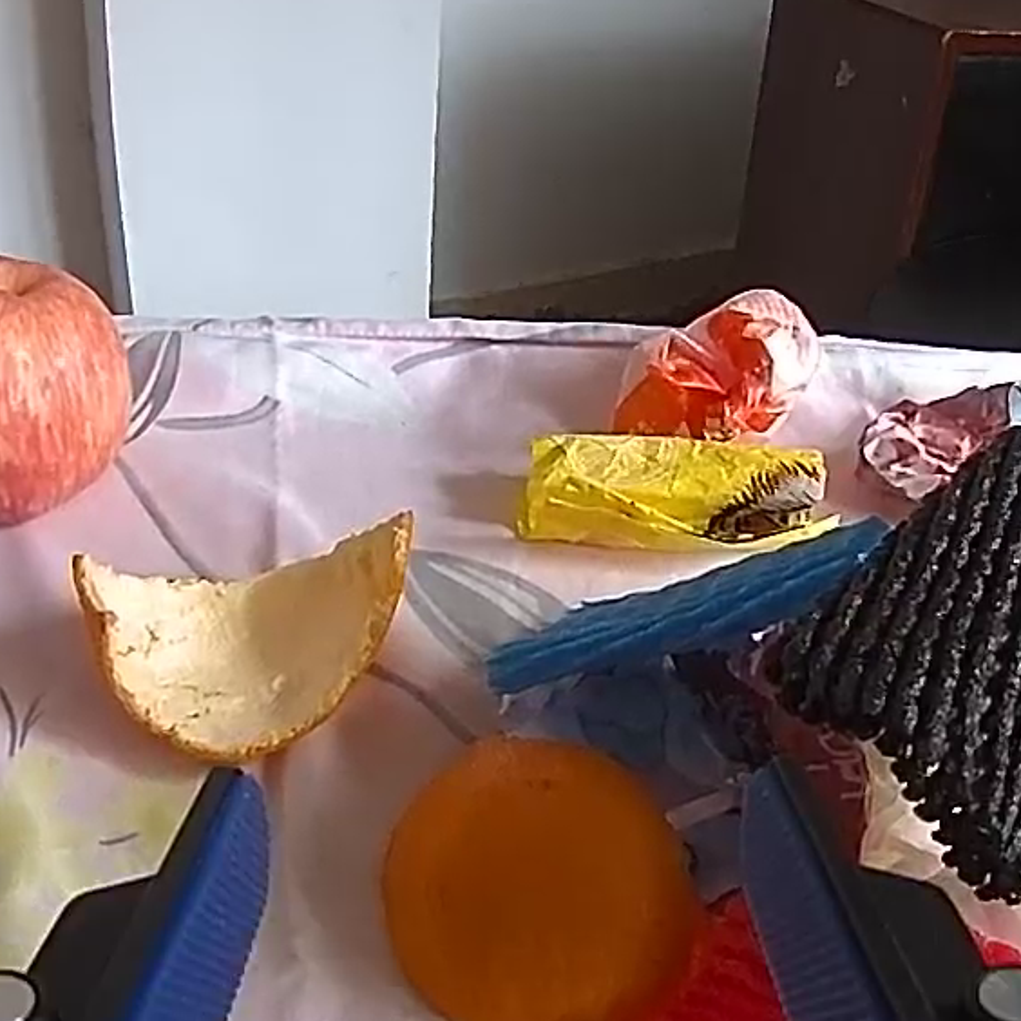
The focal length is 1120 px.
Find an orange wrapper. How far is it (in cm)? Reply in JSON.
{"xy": [721, 368], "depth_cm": 34.4}
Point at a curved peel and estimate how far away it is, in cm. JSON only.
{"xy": [250, 648], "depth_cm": 28.5}
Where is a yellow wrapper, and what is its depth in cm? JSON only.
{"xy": [667, 489], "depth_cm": 32.8}
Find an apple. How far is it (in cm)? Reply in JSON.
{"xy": [6, 390], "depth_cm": 29.2}
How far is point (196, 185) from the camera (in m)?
0.829
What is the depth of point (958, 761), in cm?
17.3
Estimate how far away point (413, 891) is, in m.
0.222
